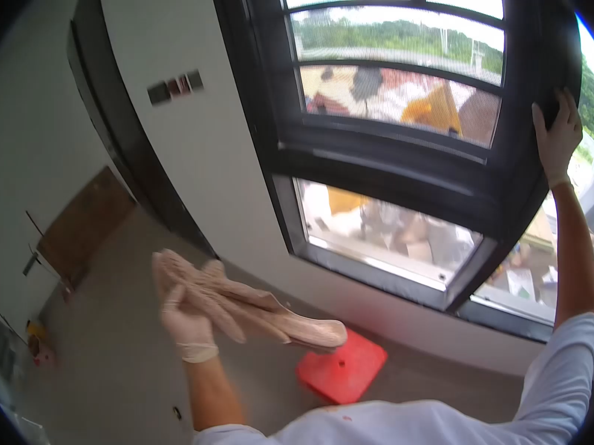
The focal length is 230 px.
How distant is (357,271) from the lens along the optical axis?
81.7 centimetres

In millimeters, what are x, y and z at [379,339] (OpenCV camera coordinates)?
(444, 631, 1058)

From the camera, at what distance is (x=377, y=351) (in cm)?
72.0

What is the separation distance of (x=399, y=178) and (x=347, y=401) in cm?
76.1

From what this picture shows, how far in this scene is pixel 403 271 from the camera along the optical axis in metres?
0.785

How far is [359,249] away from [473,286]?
47.3 centimetres

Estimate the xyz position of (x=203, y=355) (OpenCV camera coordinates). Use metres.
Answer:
(-0.139, 0.198, 0.276)

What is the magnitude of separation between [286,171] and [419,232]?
831mm

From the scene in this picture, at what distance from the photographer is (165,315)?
0.880ft

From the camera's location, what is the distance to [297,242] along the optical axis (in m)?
0.918

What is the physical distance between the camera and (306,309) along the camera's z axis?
125.7cm

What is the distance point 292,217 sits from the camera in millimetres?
825

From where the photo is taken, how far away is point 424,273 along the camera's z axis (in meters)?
0.769

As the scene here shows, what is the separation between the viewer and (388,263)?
2.671 ft

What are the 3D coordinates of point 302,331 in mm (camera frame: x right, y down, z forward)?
(16, 304, 581)
